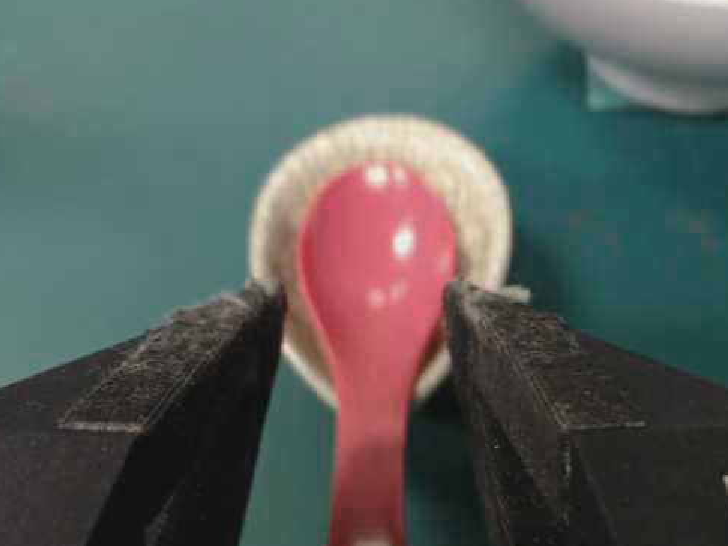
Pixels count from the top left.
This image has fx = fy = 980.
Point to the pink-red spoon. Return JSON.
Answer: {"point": [376, 272]}
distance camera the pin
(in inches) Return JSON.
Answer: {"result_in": null}
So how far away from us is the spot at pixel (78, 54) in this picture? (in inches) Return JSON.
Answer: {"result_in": 13.3}
